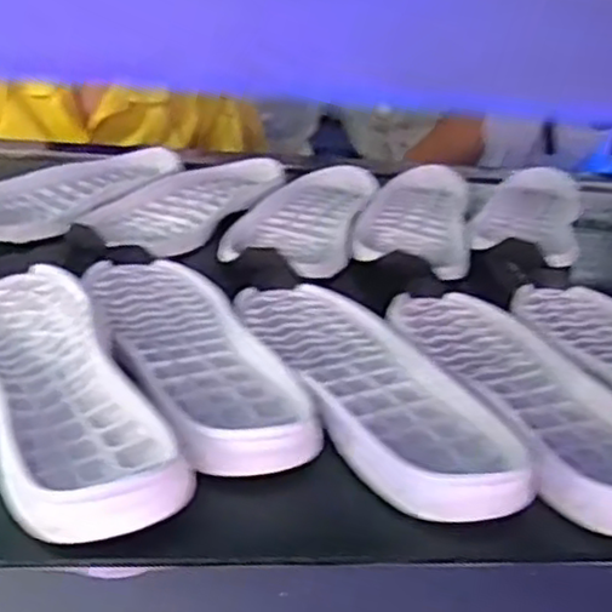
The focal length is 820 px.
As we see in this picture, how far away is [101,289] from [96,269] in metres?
0.023

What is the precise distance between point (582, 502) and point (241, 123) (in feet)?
4.184

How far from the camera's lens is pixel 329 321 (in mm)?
580

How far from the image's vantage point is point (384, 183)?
2.899 feet

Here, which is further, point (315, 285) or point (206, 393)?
point (315, 285)

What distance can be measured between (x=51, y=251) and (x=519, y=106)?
110.4 cm

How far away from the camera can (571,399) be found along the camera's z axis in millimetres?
510

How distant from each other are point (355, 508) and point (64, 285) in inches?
10.53

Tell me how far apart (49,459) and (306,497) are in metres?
0.130

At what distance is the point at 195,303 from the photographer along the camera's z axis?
60.5 centimetres

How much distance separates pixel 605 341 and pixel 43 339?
39.4 cm

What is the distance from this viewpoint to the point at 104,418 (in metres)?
0.430

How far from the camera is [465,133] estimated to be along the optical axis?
5.261 ft

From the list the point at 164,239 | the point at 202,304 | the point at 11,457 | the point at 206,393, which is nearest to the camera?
the point at 11,457

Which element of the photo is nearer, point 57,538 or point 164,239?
point 57,538

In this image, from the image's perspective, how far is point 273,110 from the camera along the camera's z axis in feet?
7.767

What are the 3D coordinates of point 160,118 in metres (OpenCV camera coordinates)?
(-0.261, -0.331, 1.520)

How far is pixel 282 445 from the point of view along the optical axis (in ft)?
1.381

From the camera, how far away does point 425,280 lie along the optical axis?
65.6cm

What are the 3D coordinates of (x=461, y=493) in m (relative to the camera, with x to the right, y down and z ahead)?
(0.076, 0.092, 0.397)

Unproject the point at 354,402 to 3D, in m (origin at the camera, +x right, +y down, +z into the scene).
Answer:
(0.028, 0.057, 0.476)

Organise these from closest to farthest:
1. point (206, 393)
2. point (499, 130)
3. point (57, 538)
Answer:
point (57, 538), point (206, 393), point (499, 130)
